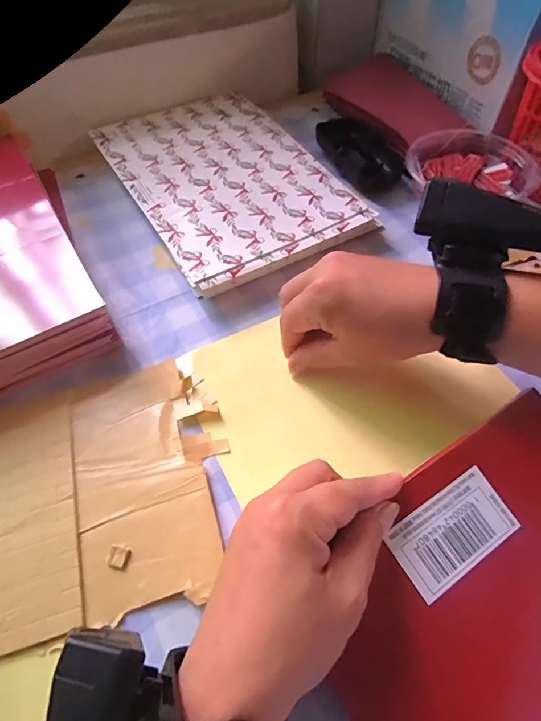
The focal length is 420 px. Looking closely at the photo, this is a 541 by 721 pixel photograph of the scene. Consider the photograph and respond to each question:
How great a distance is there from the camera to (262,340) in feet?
1.070

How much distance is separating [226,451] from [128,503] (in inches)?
2.70

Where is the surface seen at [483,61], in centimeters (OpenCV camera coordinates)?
(21.6, -30.4, 42.9)

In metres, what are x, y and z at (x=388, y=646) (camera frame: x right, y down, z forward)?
(0.063, 0.153, 0.226)

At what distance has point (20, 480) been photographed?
0.272 m

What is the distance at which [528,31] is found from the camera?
0.382m

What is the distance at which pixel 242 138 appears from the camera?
0.443 metres

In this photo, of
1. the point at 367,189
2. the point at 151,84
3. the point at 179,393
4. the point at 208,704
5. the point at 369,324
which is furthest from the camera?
the point at 151,84

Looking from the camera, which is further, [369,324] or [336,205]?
[336,205]

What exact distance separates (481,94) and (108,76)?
1.332ft

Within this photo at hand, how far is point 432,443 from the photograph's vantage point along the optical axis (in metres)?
0.289

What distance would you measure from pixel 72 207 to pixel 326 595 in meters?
0.418

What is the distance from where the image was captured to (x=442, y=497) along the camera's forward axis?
0.780 ft

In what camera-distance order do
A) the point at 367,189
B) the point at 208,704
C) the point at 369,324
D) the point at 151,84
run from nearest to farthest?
the point at 208,704 < the point at 369,324 < the point at 367,189 < the point at 151,84

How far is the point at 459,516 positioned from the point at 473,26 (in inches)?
18.45

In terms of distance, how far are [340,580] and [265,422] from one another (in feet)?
0.417

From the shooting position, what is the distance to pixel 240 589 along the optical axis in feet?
0.594

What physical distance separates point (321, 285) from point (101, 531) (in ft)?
0.651

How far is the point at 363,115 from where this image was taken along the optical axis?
1.494 ft

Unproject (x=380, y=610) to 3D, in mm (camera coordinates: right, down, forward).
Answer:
(61, 139, 234)

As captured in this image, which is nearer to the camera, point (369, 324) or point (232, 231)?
point (369, 324)

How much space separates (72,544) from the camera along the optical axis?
9.81 inches

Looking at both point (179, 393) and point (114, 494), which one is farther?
point (179, 393)
